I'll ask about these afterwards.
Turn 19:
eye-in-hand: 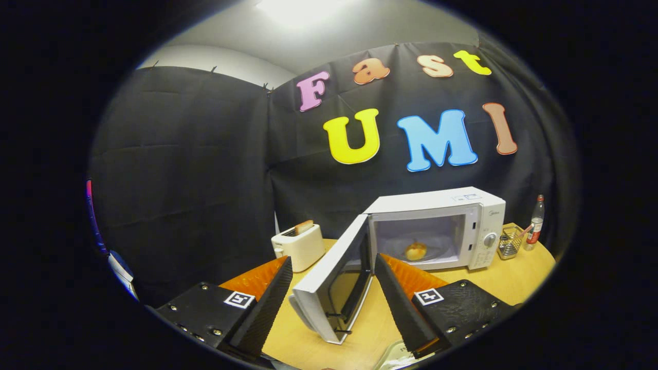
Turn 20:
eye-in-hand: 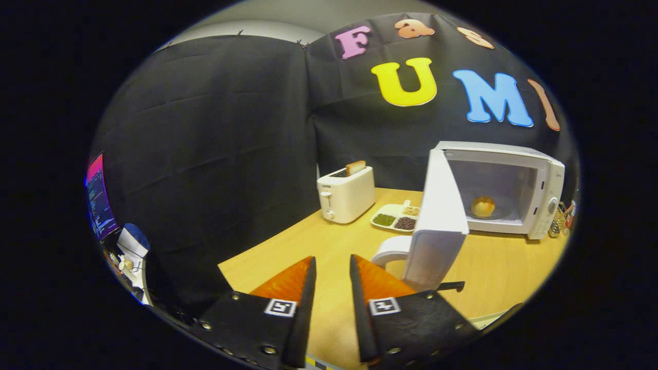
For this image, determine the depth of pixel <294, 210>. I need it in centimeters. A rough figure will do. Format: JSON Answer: {"estimate_cm": 89}
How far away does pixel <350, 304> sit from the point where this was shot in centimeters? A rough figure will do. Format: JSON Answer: {"estimate_cm": 24}
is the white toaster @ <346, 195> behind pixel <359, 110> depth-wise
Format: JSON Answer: {"estimate": false}
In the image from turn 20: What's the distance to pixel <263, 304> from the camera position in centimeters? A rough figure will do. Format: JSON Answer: {"estimate_cm": 6}
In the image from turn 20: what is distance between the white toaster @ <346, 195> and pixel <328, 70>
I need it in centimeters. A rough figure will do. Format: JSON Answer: {"estimate_cm": 84}
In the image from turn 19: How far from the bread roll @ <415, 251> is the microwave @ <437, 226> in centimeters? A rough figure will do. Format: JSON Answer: {"estimate_cm": 21}
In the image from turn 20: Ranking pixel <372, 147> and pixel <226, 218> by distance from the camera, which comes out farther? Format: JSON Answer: {"estimate": "pixel <372, 147>"}
